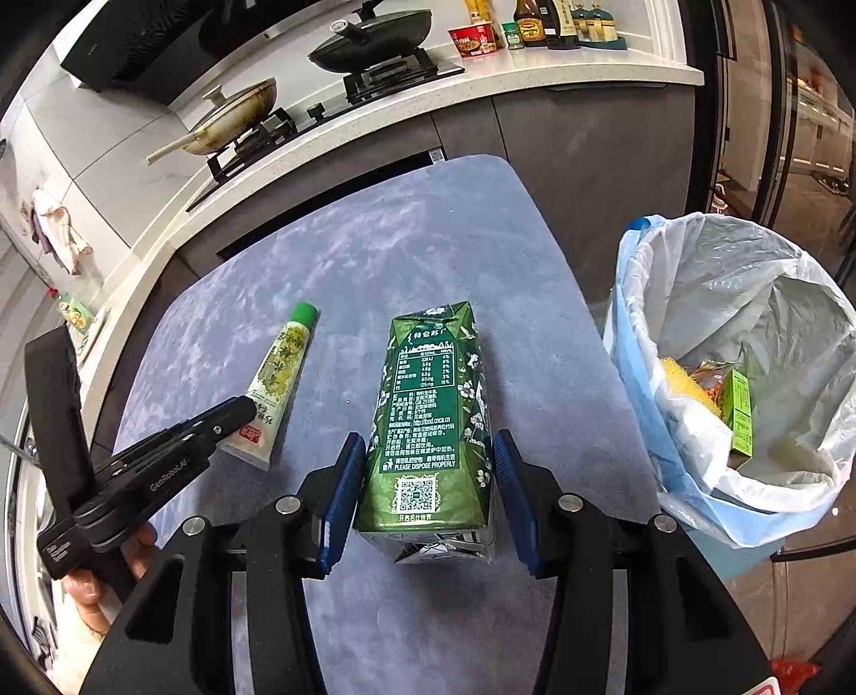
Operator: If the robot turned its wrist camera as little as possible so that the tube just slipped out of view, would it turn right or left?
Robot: Right
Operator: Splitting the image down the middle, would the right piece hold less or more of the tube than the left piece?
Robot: Less
